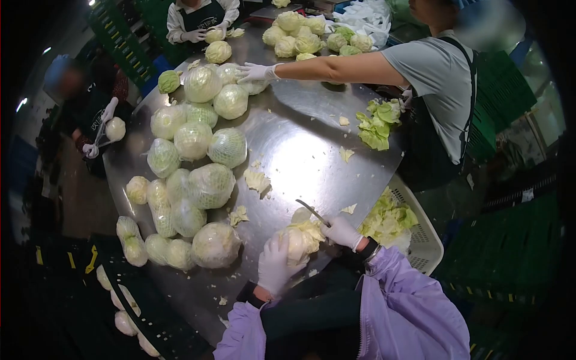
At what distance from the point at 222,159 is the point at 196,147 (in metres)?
0.093

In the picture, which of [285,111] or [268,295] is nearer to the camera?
[268,295]

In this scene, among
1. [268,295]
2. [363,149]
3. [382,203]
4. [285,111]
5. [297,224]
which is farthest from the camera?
[382,203]

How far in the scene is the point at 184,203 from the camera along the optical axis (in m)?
0.477

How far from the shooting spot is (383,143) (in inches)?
23.97

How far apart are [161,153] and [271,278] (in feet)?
1.567

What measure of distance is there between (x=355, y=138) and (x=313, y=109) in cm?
19.4

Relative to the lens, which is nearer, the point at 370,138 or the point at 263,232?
the point at 263,232

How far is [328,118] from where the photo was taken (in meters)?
0.652

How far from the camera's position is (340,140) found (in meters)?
0.629

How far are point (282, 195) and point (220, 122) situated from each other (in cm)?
38.8

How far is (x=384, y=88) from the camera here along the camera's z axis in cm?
63.4

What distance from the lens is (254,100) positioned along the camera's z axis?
70.3cm

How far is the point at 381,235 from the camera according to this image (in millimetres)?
808

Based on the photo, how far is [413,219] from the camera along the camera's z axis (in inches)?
31.30

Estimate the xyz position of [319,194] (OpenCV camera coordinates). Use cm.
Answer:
(9.4, 5.5, 58.5)

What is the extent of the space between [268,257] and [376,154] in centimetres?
49.3

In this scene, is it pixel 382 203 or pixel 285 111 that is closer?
pixel 285 111

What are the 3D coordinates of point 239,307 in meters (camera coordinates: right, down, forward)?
(-0.118, 0.302, 0.340)

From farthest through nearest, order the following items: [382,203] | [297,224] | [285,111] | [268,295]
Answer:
1. [382,203]
2. [285,111]
3. [297,224]
4. [268,295]

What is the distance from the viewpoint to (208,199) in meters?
0.484

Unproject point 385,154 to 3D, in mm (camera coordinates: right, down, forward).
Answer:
(349, -86, 607)

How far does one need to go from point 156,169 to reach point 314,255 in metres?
0.565
